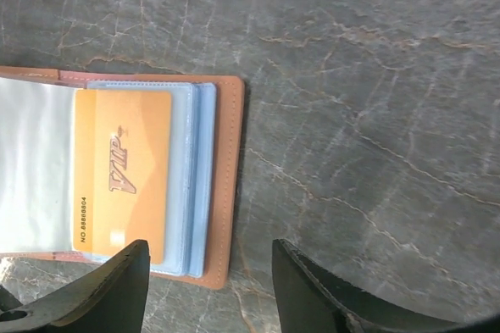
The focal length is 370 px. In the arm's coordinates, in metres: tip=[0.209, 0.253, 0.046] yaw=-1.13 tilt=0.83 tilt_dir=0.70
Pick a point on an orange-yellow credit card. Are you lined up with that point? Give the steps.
Orange-yellow credit card: at (121, 116)
Going straight down, the gripper lands at: (230, 232)
Offset right in the picture ≈ -0.053 m
Offset up in the picture ≈ 0.057 m
Picture right, in the arm's axes = (cos(yaw), sin(yaw)) = (cos(-1.13), sin(-1.13)) = (0.427, -0.904)
Picture up, in the arm's axes = (-sin(yaw), cos(yaw)) = (0.904, 0.427)
Move = offset right × picture right + offset up × picture up = -0.053 × (0.427, -0.904) + 0.057 × (0.904, 0.427) = (0.029, 0.072) m
New position = tip + move = (0.209, 0.253) + (0.029, 0.072) = (0.238, 0.325) m
Length of the move = √(0.029² + 0.072²) = 0.078 m
Lined up (within 0.02 m)? 0.078 ≥ 0.02, so no
